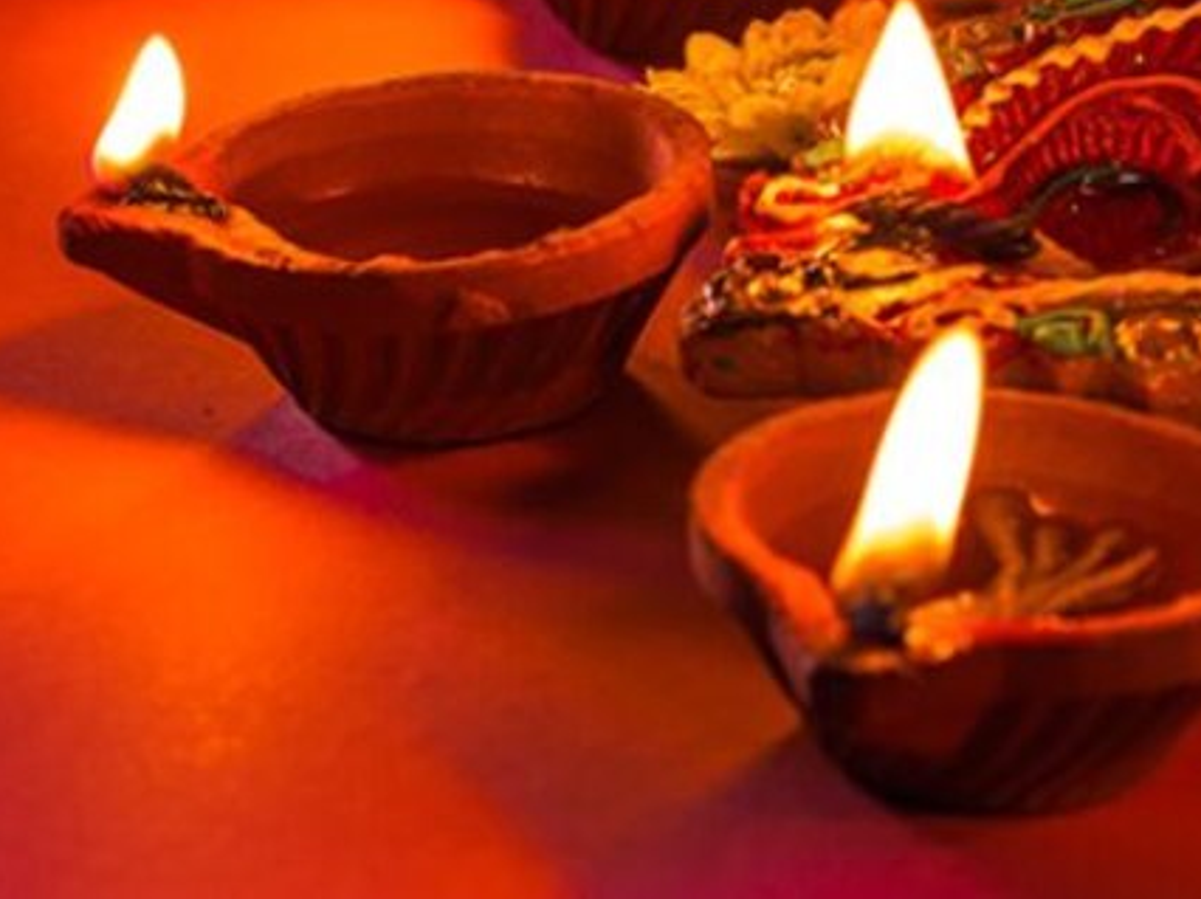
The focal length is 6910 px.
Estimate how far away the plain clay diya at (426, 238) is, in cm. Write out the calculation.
Edges: (57, 218), (710, 218)
True size ≈ 7.2 cm
Apparent size = 710 - 57 = 653 px
Depth = focal length * true size / apparent size = 6910 * 7.2 / 653 = 76.2 cm
